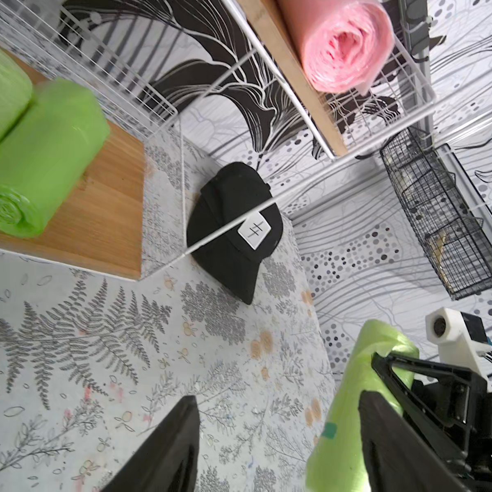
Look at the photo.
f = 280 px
**Question:** Sideways and up-down adjustment to point the claw at the pink roll near x=342, y=31 (inches)?
**Answer:** Right by 1.4 in / up by 4.7 in

**Question:** Determine the left-right offset of the black cap near x=229, y=257 from the fingertips. (in inches)
**Answer:** Left by 3.0 in

**Question:** For the outer green roll near x=19, y=187, what's the left/right correction for the gripper (inches)?
**Answer:** Left by 7.0 in

**Question:** Need to know: does aligning with the teal sticker near x=331, y=427 require a leftward move of the jaws?
**Answer:** No

**Question:** find the forward offset of the pink roll near x=342, y=31 from the fingertips along the gripper's pointing direction
(in inches)
**Answer:** ~4.7 in

